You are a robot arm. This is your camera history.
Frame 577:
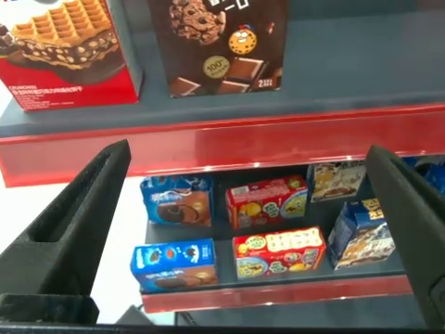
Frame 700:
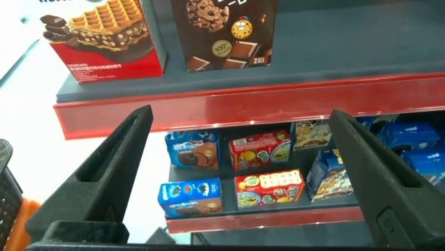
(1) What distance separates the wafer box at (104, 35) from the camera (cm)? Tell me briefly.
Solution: Somewhere near 18.6 centimeters.
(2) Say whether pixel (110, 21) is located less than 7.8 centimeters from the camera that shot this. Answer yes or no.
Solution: no
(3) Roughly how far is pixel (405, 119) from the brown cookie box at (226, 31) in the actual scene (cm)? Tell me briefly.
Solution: About 52.9 centimeters apart.
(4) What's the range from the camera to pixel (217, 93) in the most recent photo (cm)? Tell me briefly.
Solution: Roughly 20.6 centimeters.
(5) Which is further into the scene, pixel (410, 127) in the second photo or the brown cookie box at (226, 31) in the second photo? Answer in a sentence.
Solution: Pixel (410, 127) in the second photo is the more distant one.
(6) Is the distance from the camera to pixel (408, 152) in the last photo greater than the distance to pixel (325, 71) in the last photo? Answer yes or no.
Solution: yes
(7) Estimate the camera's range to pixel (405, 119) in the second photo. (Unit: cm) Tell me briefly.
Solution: 51.4 centimeters.
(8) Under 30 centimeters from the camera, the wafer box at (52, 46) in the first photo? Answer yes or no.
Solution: yes
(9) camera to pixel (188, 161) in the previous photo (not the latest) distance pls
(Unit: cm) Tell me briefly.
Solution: Maybe 22.0 centimeters.
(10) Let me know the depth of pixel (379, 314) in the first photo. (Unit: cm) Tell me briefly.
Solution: Roughly 77.5 centimeters from the viewpoint.
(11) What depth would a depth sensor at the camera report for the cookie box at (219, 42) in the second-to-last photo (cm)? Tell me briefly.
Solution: Maybe 19.2 centimeters.
